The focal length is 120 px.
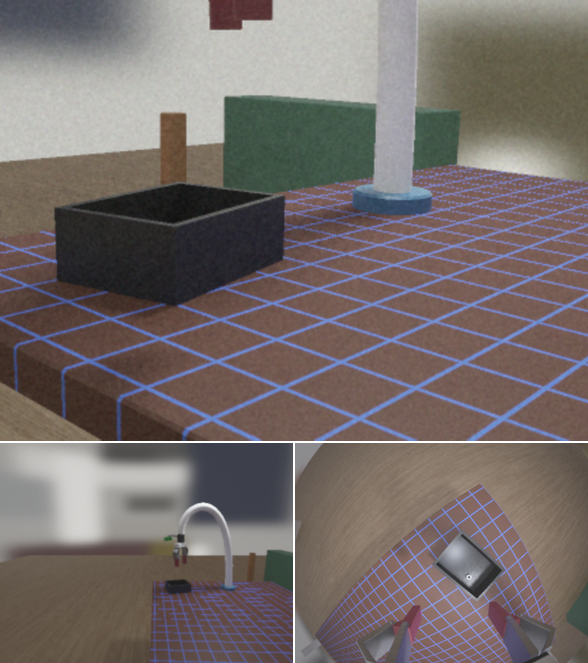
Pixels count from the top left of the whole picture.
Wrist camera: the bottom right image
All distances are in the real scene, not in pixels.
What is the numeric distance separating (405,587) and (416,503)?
793 mm

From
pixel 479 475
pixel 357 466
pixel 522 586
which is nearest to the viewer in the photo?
pixel 522 586

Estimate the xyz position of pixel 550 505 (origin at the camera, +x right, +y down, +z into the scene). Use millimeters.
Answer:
(1160, -522, 829)

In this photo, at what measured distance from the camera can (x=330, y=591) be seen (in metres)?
1.071

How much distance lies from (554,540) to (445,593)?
4.263 ft

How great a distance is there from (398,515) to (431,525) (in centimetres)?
75.1

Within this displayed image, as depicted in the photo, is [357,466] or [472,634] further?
[357,466]

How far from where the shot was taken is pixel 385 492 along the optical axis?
0.946 meters

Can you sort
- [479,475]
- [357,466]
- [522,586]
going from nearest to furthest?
[522,586], [479,475], [357,466]

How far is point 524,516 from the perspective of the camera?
867mm

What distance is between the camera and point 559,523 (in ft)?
2.716

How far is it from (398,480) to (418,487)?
22.8 centimetres

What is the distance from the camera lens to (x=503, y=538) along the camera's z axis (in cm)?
31.6

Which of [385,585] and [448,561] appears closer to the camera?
[448,561]

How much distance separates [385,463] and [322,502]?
3.948ft

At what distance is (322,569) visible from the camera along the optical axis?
106.8cm

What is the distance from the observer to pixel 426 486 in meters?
0.917

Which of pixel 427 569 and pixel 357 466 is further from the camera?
pixel 357 466

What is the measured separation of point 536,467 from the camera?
0.811 meters

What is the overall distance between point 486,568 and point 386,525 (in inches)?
36.39

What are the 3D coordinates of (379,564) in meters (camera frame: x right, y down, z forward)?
(-0.197, 0.035, 0.347)

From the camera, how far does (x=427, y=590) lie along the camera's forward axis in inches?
13.36

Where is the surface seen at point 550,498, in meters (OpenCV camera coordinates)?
(1.197, -0.609, 0.822)
